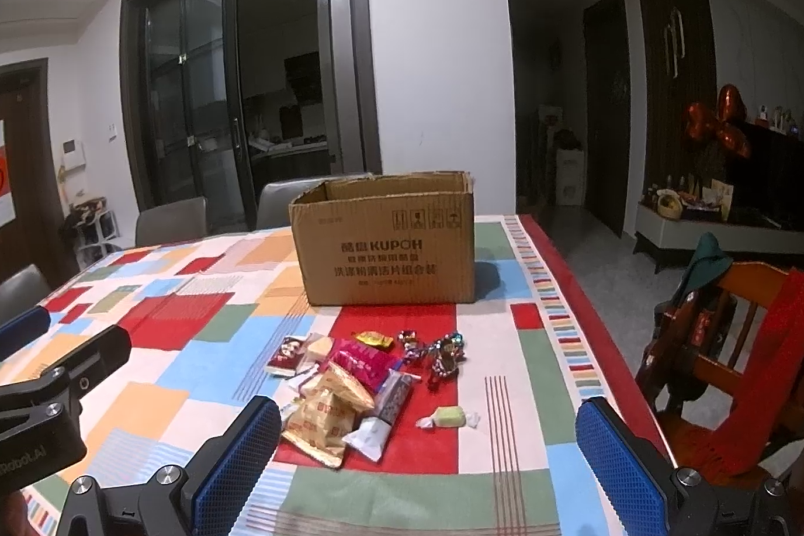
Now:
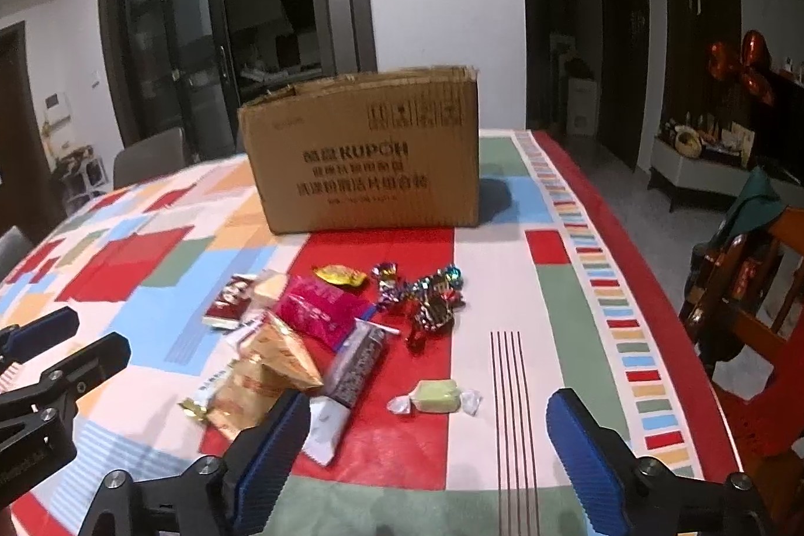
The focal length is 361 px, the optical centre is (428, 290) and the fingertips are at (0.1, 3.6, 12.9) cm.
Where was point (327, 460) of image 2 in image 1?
[377, 458]
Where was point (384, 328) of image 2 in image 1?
[410, 375]
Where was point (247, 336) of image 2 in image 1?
[307, 381]
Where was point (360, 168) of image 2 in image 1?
[385, 258]
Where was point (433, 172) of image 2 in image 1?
[440, 262]
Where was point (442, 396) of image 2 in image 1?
[453, 416]
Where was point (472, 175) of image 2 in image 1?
[470, 264]
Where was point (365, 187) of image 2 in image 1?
[389, 272]
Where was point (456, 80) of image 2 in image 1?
[458, 193]
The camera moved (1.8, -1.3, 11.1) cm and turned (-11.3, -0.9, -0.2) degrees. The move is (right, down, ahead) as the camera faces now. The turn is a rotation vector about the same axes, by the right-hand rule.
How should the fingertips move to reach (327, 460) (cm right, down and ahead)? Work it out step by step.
Match in image 1: (377, 458)
Lens distortion: large, but it has little effect on this depth
Corrected for the turn = (377, 458) rotated by (11.3, 0.9, 0.2) degrees = (386, 377)
Shift in y = 377 − 460 = -83 px
Pixels from centre = 377 − 290 = 87 px
Depth = (focal length × move down − pixels from centre × move ahead) ÷ shift = (361 × (-1.3) − 87 × 11.1) ÷ (-83) = (-469.3 − 965.7) ÷ (-83) = -1435 ÷ (-83) = 17.3 cm
Right of the camera ≈ -5.4 cm
Down from the camera ≈ 9.1 cm
From the fingertips = (right, down, depth) − fingertips = (-5.4, 9.1, 17.3) − (0.1, 3.6, 12.9) = (-5.5, 5.5, 4.4) cm
Would closing now pinch that exact spot? no
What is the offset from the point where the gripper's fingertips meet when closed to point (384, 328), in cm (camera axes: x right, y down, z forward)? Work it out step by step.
Match in image 1: (410, 375)
Lens distortion: small
Corrected for the turn = (410, 375) rotated by (11.3, 0.9, 0.2) degrees = (416, 302)
Shift in x = 416 − 384 = 32 px
Pixels from centre = 416 − 428 = -12 px
Depth = (focal length × move right − pixels from centre × move ahead) ÷ shift = (361 × 1.8 − (-12) × 11.1) ÷ 32 = (649.8 − (-133.2)) ÷ 32 = 783 ÷ 32 = 24.5 cm
Right of the camera = (x − centre x) × depth ÷ focal length = (384 − 428) × 24.5 ÷ 361 = -3.0 cm
Down from the camera = (y − centre y) × depth ÷ focal length = (328 − 290) × 24.5 ÷ 361 = 2.6 cm
From the fingertips = (right, down, depth) − fingertips = (-3.0, 2.6, 24.5) − (0.1, 3.6, 12.9) = (-3.1, -1.0, 11.6) cm
Would closing now pinch that exact spot? no
